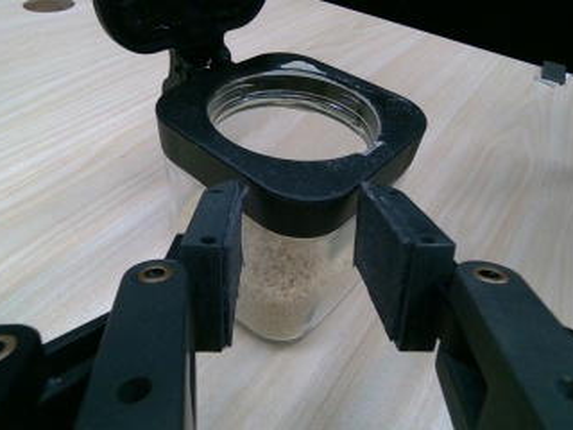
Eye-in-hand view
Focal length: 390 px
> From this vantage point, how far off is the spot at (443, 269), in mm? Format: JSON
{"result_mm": 78}
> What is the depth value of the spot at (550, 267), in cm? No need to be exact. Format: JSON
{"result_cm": 20}
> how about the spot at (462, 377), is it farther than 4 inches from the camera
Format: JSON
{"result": false}
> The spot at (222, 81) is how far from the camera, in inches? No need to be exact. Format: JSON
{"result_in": 5}
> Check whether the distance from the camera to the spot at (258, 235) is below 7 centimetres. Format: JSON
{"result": false}
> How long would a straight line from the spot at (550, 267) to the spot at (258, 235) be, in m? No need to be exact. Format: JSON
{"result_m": 0.17}
